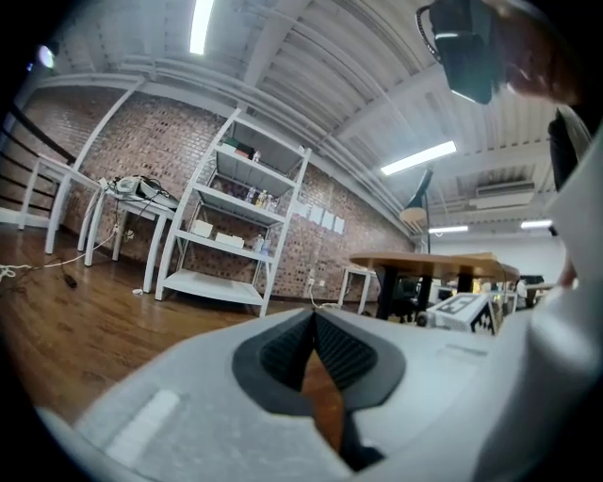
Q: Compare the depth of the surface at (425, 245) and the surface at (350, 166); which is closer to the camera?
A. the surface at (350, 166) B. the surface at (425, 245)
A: A
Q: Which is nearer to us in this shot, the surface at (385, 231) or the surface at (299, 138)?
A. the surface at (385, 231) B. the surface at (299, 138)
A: B
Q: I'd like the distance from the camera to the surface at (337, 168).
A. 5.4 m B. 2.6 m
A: B
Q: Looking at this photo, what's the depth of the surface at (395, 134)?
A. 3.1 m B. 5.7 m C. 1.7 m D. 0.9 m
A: C
